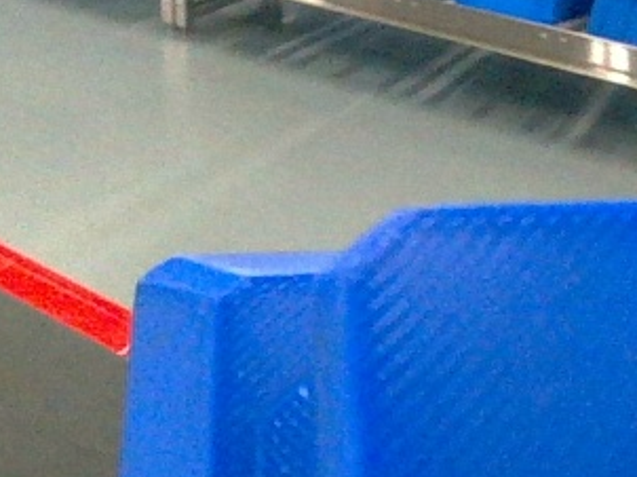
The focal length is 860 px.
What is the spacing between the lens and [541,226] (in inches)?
3.05

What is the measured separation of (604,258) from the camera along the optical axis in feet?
0.25

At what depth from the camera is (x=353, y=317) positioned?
6.9 centimetres

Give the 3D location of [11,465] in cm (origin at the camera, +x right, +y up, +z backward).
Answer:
(-16.0, -11.8, -43.5)

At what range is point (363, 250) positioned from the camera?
0.07 m

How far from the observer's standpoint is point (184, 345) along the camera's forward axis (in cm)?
9.4

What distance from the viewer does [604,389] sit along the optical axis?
68 mm

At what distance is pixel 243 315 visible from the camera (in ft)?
0.30

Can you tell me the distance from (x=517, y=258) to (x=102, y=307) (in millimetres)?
513

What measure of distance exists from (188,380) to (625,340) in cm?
4.5

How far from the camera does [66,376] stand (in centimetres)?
49.7

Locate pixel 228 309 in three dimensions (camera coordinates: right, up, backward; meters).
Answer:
(-0.010, -0.008, -0.093)

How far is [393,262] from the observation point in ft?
0.24

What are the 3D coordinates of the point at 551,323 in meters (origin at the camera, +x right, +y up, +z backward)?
(0.020, -0.007, -0.071)
